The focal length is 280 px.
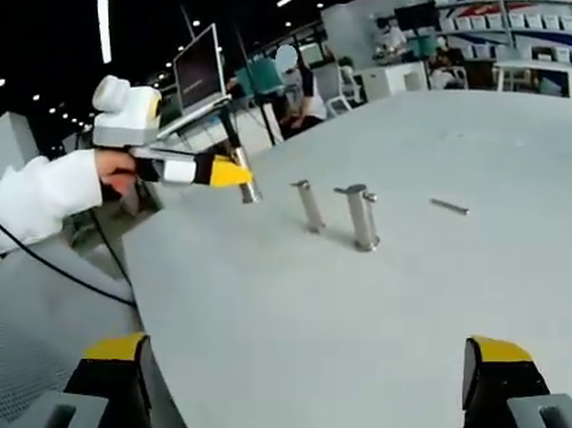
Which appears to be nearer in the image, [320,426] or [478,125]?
[320,426]

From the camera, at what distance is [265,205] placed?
0.437 metres

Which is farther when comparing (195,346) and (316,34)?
(316,34)

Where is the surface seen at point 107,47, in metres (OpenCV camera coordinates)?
(-2.678, -2.497, 2.951)

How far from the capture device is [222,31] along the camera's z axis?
184.3cm

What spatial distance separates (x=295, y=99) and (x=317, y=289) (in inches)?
98.40

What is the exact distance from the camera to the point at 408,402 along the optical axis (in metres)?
0.126

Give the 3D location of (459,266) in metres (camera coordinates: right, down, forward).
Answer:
(0.148, 0.045, 0.202)

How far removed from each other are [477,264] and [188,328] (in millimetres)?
274

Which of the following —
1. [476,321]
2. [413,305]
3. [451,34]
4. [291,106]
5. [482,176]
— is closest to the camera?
[476,321]

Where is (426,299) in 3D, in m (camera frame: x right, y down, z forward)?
(0.108, 0.066, 0.188)

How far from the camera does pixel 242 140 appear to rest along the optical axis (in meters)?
2.282

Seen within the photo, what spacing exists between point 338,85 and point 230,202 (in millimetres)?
2618

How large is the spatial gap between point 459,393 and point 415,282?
0.344 feet

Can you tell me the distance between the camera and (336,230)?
31.4cm

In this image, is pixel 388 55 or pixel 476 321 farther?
pixel 388 55

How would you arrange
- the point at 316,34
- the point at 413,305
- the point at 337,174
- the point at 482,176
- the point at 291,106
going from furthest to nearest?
the point at 316,34
the point at 291,106
the point at 337,174
the point at 482,176
the point at 413,305

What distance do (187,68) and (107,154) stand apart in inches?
31.67

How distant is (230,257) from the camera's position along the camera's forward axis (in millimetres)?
335

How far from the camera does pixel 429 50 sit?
10.328ft

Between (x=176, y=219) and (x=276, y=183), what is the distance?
20.9 centimetres

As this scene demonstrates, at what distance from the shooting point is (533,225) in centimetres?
19.8

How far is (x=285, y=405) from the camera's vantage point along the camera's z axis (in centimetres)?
15.1
